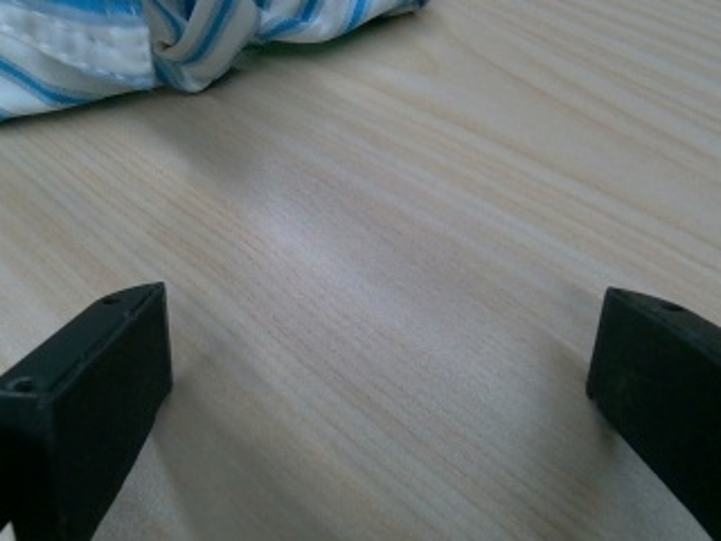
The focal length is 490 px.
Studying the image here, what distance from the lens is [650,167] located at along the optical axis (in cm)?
13.4

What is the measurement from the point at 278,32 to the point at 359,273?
3.08 inches

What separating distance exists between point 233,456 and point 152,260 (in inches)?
1.95

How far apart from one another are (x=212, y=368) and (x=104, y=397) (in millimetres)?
41

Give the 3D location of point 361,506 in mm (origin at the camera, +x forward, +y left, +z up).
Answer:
(91, 0, -44)

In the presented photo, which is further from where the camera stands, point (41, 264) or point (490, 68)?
point (490, 68)

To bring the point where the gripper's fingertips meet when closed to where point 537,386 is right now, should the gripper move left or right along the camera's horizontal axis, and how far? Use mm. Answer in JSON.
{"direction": "right", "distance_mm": 35}

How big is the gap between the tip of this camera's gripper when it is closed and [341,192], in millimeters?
30

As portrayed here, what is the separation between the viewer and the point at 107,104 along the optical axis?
13.6 cm

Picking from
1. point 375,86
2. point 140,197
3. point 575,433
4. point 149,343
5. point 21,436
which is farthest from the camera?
point 375,86

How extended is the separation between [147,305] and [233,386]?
3.4 centimetres

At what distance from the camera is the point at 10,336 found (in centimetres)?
10.2

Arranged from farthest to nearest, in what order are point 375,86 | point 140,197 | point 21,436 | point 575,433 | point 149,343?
point 375,86, point 140,197, point 575,433, point 149,343, point 21,436

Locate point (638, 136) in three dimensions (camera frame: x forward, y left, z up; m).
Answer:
(0.139, -0.076, 0.037)

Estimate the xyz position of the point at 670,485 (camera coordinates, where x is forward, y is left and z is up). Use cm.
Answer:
(7.3, -4.5, -3.1)

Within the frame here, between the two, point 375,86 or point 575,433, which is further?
point 375,86

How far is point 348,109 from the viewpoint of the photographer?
139 mm

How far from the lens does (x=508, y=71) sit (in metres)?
0.15

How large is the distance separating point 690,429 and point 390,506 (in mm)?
50

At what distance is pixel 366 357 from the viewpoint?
105mm

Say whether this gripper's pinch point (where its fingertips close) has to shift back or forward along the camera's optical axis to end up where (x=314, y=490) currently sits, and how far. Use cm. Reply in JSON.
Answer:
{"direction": "back", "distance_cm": 2.1}

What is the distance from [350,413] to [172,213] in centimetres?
6.6

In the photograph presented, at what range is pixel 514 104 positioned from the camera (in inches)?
5.61

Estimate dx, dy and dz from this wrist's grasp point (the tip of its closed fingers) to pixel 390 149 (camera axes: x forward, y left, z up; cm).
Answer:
(2.0, -0.6, 3.9)

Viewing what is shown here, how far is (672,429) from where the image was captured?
72 millimetres

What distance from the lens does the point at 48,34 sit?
118mm
